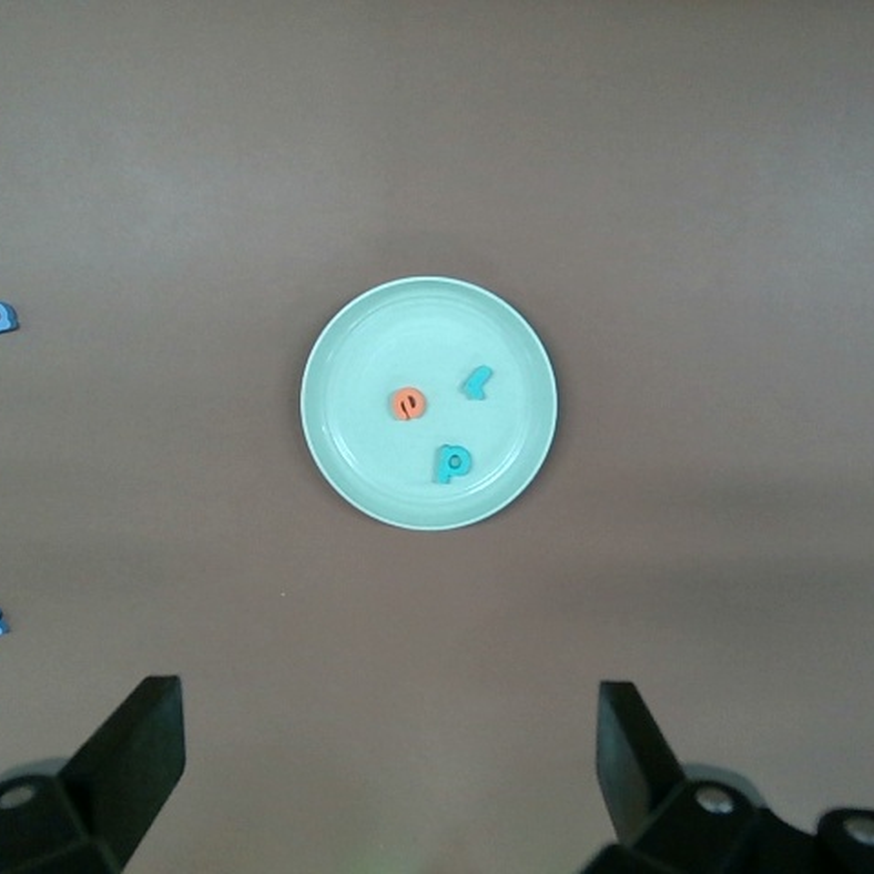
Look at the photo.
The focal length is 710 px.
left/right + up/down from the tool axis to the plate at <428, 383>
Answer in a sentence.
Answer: To line the gripper up with the plate at <428, 383>, it should move 0.1 in to the right and 2.3 in up.
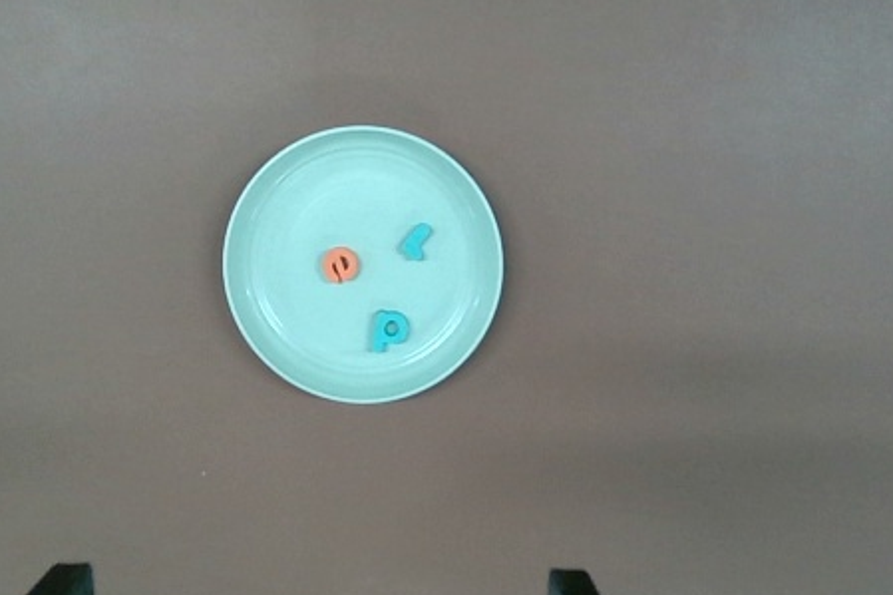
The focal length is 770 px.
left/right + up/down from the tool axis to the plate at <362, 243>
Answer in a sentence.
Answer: To line the gripper up with the plate at <362, 243>, it should move 0.1 in to the right and 2.3 in up.
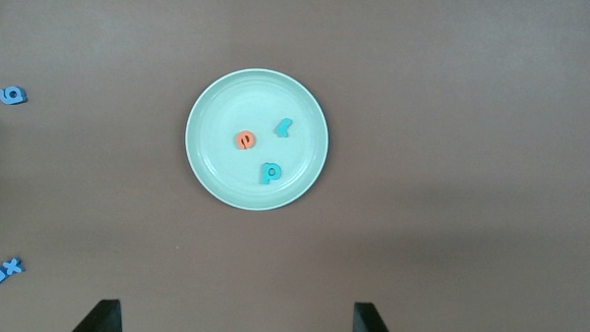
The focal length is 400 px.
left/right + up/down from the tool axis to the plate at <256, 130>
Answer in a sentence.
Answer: To line the gripper up with the plate at <256, 130>, it should move 0.0 in to the right and 2.6 in up.
